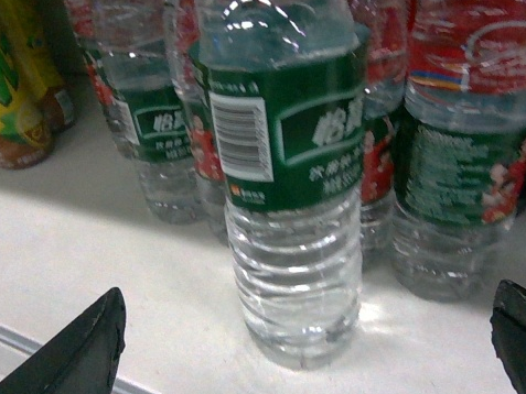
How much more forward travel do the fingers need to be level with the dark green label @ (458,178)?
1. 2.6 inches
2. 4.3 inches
2
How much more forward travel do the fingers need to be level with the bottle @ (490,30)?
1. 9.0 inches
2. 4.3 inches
2
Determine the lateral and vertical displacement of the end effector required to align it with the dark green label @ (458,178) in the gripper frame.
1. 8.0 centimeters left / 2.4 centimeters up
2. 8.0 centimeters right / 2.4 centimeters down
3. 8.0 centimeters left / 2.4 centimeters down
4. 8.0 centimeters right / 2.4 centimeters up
2
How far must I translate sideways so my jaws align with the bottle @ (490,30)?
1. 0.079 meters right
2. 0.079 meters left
1
